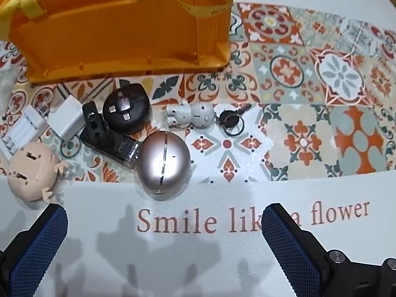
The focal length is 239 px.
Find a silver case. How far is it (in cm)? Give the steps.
Position in the image: (164, 164)
Opposite edges: (162, 194), (164, 130)
Size in pixels = sqrt((164 - 162)^2 + (194 - 130)^2) = 64 px
Real size: about 6.2 cm
Distance = focal length * real size / size in pixels = 239 * 6.2 / 64 = 23.2 cm
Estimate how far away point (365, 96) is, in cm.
24.7
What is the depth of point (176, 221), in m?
0.228
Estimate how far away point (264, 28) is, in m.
0.309
